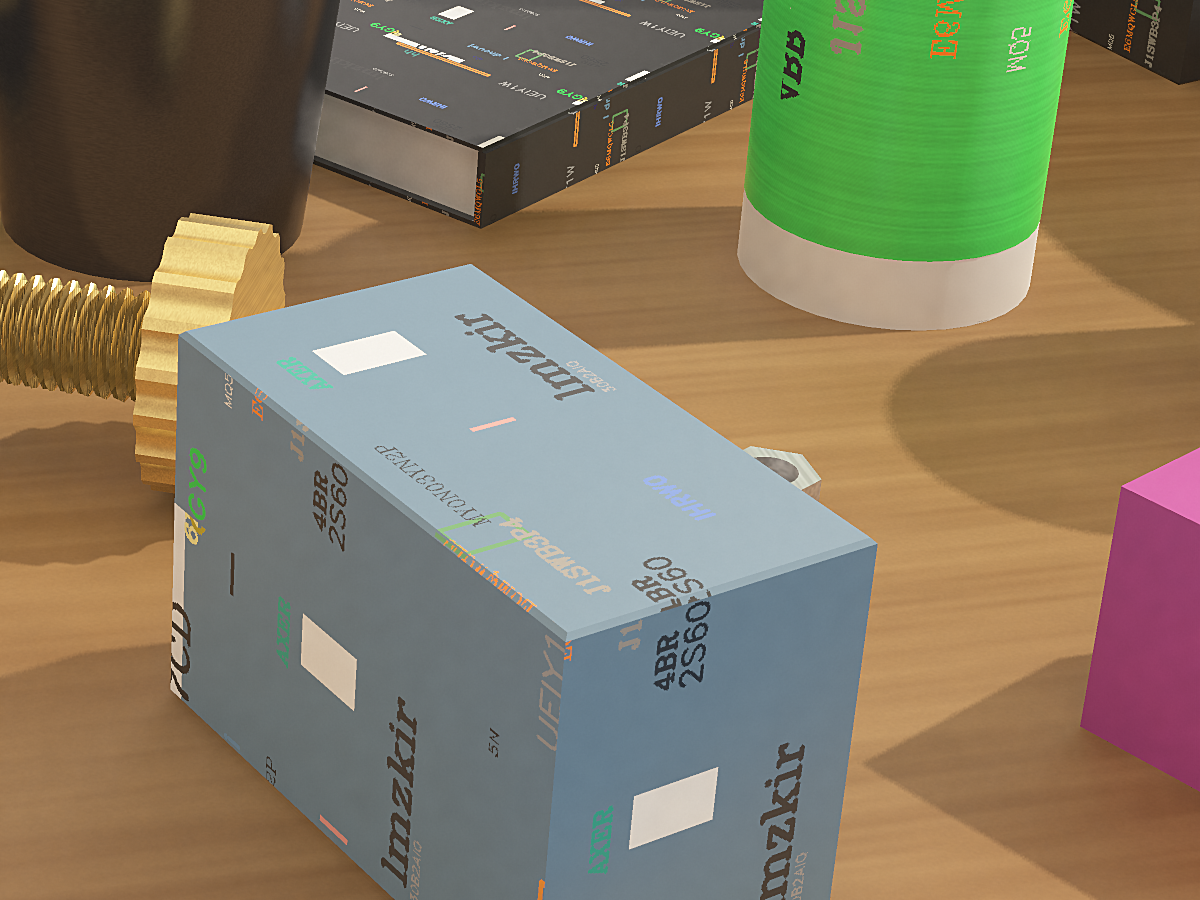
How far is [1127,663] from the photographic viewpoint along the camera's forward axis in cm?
53.9

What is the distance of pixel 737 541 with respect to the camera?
46.4 cm

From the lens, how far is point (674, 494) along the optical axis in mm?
475

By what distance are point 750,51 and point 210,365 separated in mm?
288

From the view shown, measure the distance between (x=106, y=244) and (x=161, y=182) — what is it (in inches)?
0.72

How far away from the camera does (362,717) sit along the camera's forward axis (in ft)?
1.602

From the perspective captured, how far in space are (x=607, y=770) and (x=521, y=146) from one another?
0.879 feet

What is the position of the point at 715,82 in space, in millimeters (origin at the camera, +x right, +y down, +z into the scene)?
(26, -81, 756)

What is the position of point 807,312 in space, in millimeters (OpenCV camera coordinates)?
(41, -27, 677)

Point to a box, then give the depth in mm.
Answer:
[508,606], 449 mm

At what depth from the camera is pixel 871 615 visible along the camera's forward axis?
1.888 feet

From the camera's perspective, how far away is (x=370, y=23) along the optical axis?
74.6 centimetres

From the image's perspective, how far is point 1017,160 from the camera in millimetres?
665

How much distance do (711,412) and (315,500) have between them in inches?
6.43

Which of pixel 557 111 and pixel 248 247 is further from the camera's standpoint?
pixel 557 111

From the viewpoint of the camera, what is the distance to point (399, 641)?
475 mm

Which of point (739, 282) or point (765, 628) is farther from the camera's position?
point (739, 282)
